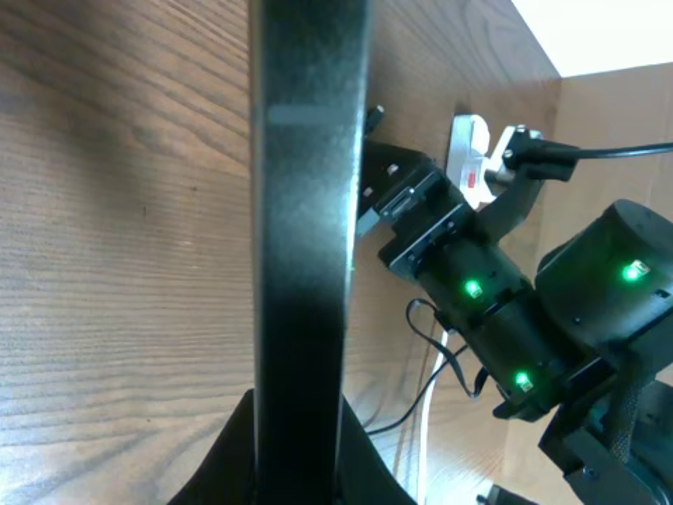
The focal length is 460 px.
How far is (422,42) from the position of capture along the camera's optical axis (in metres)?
0.501

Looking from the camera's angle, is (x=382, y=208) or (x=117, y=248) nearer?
(x=117, y=248)

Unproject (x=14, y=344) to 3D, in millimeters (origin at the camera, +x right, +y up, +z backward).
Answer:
(-165, -47, -218)

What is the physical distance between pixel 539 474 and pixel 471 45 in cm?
78.4

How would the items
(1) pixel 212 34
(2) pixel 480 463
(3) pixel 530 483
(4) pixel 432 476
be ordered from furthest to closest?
1. (3) pixel 530 483
2. (2) pixel 480 463
3. (4) pixel 432 476
4. (1) pixel 212 34

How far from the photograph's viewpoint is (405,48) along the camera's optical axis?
47.7cm

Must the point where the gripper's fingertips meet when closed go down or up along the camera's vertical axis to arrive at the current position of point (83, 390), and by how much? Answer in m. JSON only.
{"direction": "down", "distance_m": 0.046}

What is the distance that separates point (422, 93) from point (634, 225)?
12.60 inches

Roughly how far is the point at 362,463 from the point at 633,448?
24.1 cm

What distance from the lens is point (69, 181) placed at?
0.231 metres

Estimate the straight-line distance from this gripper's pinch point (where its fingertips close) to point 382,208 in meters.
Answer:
0.205

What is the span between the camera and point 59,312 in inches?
9.23

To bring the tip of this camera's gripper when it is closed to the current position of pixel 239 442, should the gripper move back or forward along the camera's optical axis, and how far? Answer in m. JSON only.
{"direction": "back", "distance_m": 0.026}

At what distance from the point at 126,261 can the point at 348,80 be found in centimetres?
25.1

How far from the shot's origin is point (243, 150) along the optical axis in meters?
0.322

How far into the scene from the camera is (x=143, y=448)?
0.941 feet

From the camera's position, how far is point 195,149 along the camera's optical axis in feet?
0.954

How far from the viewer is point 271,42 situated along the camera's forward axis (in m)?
0.045

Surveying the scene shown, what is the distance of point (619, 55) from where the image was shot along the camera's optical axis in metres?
0.852

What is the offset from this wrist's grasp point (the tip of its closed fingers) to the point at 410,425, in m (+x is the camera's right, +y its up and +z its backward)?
(0.102, -0.188, -0.499)

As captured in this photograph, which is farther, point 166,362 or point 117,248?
point 166,362

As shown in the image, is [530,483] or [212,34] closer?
[212,34]

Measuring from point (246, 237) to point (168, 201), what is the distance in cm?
7.0

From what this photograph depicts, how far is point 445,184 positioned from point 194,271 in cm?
17.3

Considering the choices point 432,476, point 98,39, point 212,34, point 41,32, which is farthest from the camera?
point 432,476

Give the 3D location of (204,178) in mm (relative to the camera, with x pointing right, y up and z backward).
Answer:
(-89, 49, -299)

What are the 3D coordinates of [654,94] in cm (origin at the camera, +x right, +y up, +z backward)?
(55.7, 27.9, -85.1)
